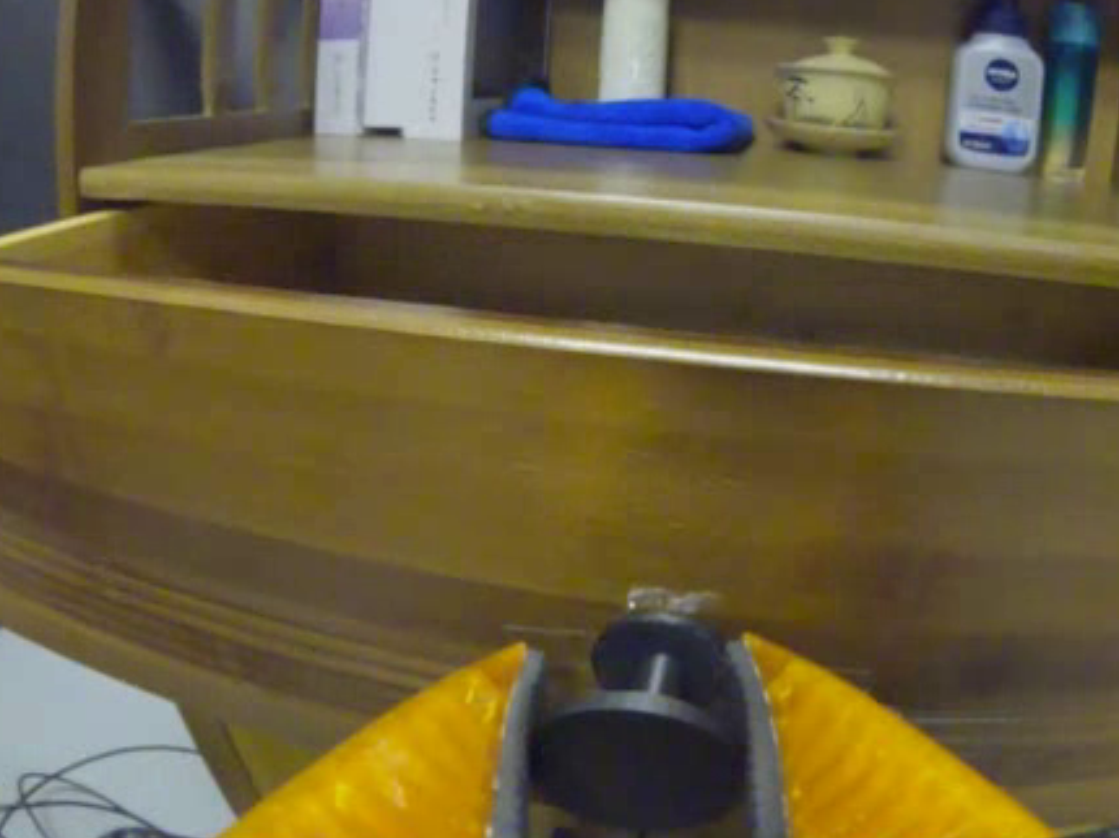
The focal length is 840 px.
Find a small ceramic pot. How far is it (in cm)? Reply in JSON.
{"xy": [828, 89], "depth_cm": 48.9}
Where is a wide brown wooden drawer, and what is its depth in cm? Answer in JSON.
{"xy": [284, 454], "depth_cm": 15.0}
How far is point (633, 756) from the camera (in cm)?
10.7
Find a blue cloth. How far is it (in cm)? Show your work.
Location: (633, 121)
Endpoints: (499, 111), (753, 131)
Span in the image = √((753 - 499)² + (131 - 111)²) = 255 px
True span ≈ 14.4 cm
Depth = focal length × true span / span in the image = 840 × 14.4 / 255 = 47.4 cm
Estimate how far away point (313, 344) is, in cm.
14.2
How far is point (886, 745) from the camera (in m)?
0.100
